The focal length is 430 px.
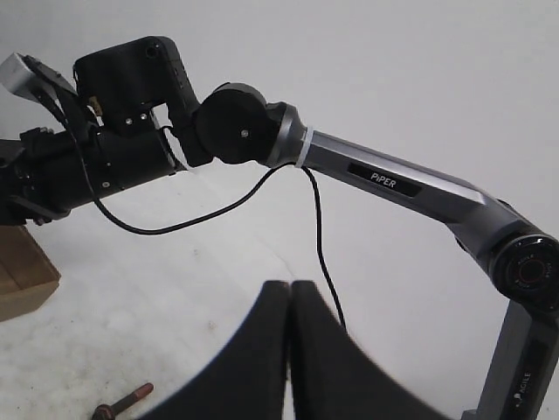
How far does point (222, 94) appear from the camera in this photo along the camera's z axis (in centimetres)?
34.7

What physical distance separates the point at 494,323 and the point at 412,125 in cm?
34.8

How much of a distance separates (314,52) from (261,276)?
0.41 meters

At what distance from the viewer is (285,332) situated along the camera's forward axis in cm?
9.2

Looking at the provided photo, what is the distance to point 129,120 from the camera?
350 millimetres

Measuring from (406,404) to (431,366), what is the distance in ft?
2.57

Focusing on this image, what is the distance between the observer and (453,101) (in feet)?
2.24

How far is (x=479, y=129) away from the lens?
673mm

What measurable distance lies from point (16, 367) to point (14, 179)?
16.2 centimetres

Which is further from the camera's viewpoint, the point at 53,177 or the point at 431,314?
the point at 431,314

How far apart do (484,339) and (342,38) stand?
21.90 inches

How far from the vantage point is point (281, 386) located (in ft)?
0.24

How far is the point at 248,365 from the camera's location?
0.08 metres

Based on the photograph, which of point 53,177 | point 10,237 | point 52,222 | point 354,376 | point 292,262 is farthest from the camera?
point 292,262

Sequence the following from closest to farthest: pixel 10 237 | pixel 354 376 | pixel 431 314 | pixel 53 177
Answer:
pixel 354 376 < pixel 53 177 < pixel 10 237 < pixel 431 314

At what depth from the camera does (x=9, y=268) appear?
0.42 metres

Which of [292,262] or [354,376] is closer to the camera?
[354,376]

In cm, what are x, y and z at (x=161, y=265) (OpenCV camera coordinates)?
(-16.6, 10.4, 60.2)

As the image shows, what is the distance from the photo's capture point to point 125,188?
365 millimetres

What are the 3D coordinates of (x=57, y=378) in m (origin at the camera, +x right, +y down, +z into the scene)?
(-0.191, 0.161, 0.374)

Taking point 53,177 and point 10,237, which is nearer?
point 53,177

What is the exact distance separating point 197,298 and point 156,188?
0.855 feet

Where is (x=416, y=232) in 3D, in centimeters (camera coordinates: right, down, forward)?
(23.4, 7.1, 74.4)
